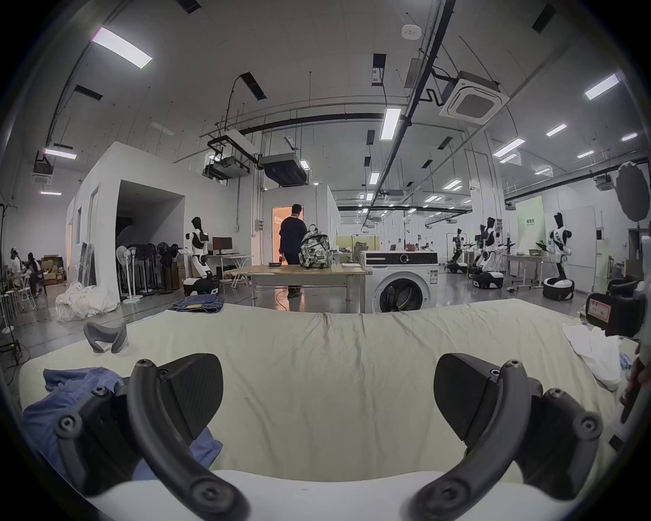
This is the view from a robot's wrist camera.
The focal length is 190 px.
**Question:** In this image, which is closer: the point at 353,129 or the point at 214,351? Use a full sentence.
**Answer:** Comparing how far the point at 353,129 and the point at 214,351 are from the camera, the nearer is the point at 214,351.

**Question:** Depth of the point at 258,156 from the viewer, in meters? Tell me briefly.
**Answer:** The point at 258,156 is at a depth of 5.37 m.

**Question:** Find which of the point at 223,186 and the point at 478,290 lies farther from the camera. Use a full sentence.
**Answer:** Of the point at 223,186 and the point at 478,290, the camera is farther from the point at 223,186.

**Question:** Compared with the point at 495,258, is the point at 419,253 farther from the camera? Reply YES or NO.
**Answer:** NO

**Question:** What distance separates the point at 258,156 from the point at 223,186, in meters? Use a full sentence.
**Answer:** Measured point to point, the point at 258,156 and the point at 223,186 are 1.50 m apart.

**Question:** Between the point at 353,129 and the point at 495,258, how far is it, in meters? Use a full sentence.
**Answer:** A string stretched from the point at 495,258 to the point at 353,129 would measure 6.00 m.

